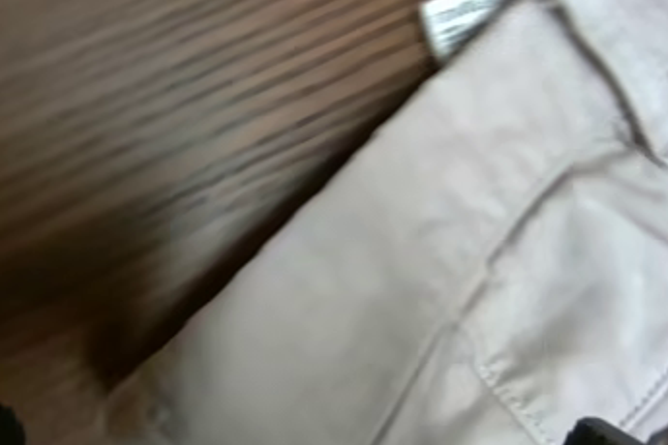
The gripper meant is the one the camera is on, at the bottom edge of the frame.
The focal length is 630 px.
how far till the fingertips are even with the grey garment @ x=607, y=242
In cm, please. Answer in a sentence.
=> To be level with the grey garment @ x=607, y=242, the gripper must still advance 6.2 cm.
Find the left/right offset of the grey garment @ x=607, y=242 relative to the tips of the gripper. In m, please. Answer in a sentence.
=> To line the gripper up with the grey garment @ x=607, y=242, it needs to move 0.075 m to the right.
